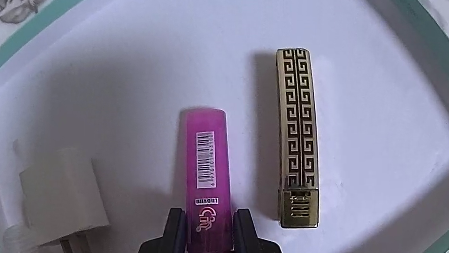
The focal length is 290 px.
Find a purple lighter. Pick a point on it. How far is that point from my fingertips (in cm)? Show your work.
Where the fingertips would meet: pixel (208, 220), depth ≈ 12.9 cm
Purple lighter: pixel (209, 188), depth ≈ 12.2 cm
Forward = object depth − fingertip depth = 12.2 − 12.9 = -0.7 cm
Right of the fingertips ≈ 0.0 cm
Down from the fingertips ≈ -1.6 cm
Distance = √(forward² + right² + down²) = √((-0.7)² + 0.0² + (-1.6)²) = 1.7 cm
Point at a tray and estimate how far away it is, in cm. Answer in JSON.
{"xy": [180, 23], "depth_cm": 16.2}
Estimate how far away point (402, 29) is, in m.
0.129
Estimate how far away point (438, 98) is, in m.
0.123
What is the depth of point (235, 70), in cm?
14.9
